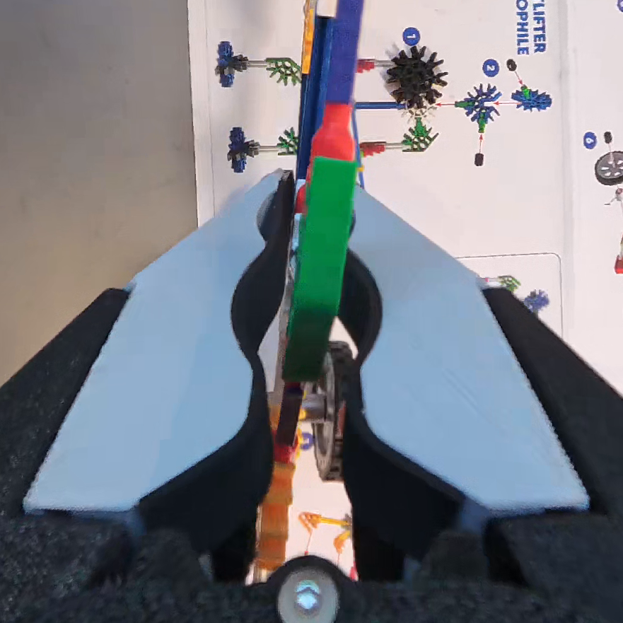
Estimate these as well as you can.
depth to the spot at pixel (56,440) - 2.9 inches
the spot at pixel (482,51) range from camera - 8.1 inches
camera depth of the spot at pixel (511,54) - 8.1 inches
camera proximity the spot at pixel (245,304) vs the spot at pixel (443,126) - The spot at pixel (245,304)
